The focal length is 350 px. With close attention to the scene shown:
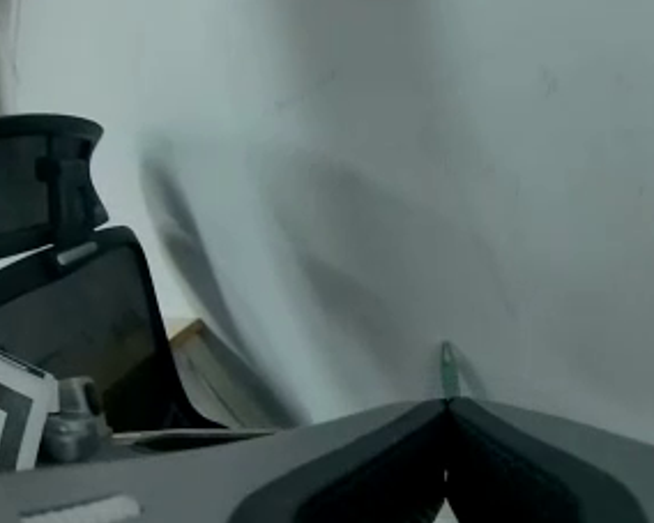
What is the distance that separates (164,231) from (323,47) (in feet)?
1.972

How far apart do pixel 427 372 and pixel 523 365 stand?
0.440 ft

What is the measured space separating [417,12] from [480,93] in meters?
0.081

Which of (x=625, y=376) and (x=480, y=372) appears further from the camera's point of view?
(x=480, y=372)

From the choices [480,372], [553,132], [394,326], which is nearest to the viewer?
[553,132]

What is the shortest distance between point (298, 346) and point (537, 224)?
1.528 ft

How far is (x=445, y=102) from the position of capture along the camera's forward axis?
0.803 feet

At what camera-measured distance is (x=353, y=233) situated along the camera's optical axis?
385mm

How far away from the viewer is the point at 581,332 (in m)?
0.255

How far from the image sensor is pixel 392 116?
283mm

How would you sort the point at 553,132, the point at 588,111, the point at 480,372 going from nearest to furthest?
the point at 588,111, the point at 553,132, the point at 480,372

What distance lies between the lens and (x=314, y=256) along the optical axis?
453 mm

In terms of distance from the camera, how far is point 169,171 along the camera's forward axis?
0.625 m

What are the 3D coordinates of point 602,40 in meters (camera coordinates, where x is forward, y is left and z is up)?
(0.148, -0.163, 0.144)

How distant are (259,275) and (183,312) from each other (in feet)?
1.665

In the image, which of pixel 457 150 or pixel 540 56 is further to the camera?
pixel 457 150

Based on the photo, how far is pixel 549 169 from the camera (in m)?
0.213

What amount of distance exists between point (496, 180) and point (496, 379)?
234 millimetres

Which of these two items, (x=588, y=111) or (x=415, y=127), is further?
(x=415, y=127)

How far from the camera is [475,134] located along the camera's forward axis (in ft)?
0.790

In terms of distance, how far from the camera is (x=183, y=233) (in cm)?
70.7

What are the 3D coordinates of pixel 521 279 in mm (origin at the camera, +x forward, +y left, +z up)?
(272, -167, -19)

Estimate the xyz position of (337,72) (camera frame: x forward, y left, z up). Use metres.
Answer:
(0.300, -0.001, 0.171)
